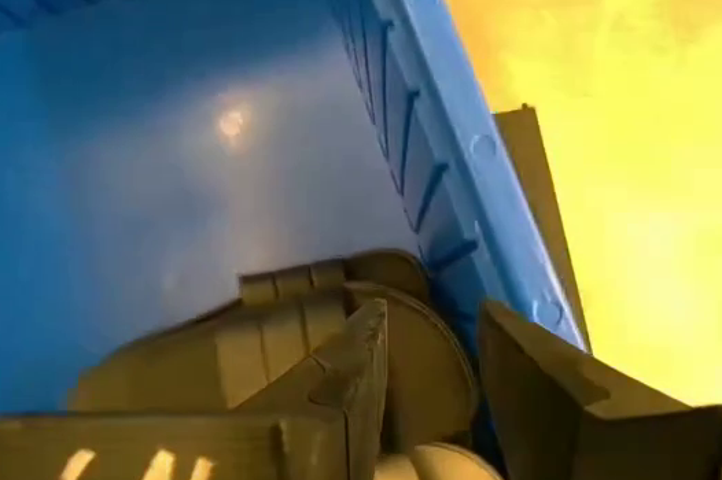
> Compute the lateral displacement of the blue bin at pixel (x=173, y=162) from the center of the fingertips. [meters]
left 0.192 m
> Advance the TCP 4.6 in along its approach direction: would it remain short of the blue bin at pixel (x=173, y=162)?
yes
